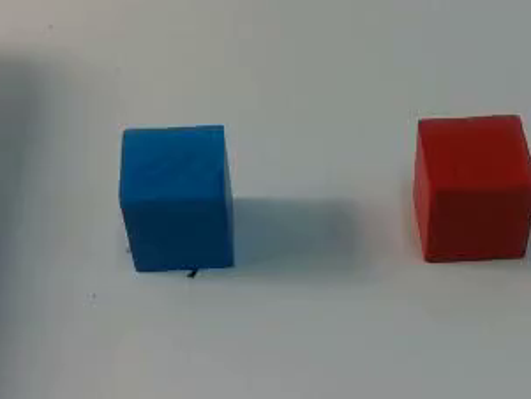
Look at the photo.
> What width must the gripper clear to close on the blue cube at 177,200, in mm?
47
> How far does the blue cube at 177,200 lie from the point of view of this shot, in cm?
46.7
